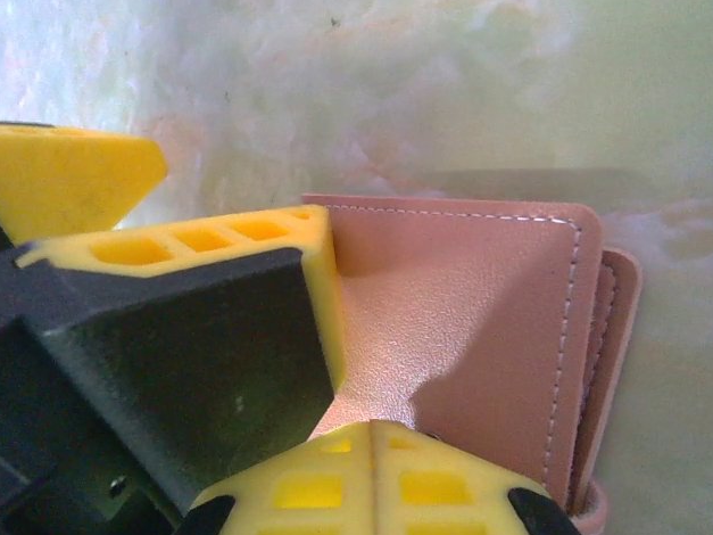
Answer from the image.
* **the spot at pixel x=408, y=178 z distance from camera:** 10.5 centimetres.
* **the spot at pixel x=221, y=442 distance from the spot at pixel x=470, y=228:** 5.8 centimetres.
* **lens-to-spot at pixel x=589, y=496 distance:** 8.0 centimetres.
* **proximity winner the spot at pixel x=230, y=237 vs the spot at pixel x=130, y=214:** The spot at pixel x=230, y=237.
